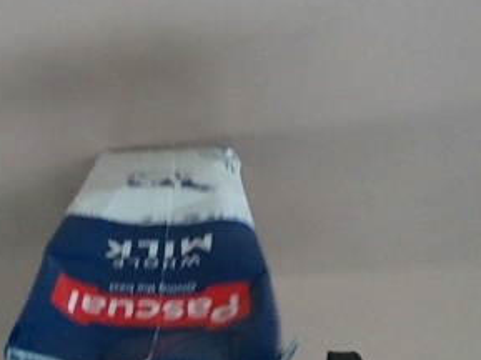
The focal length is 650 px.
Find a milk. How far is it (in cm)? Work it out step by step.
Position in the image: (150, 335)
Endpoints: (9, 336), (280, 336)
Apparent size = 280 - 9 = 271 px
True size ≈ 6.7 cm
Depth = focal length * true size / apparent size = 650 * 6.7 / 271 = 16.1 cm
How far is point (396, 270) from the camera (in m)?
0.35
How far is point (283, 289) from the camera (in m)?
0.35
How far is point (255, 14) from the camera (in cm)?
31.4
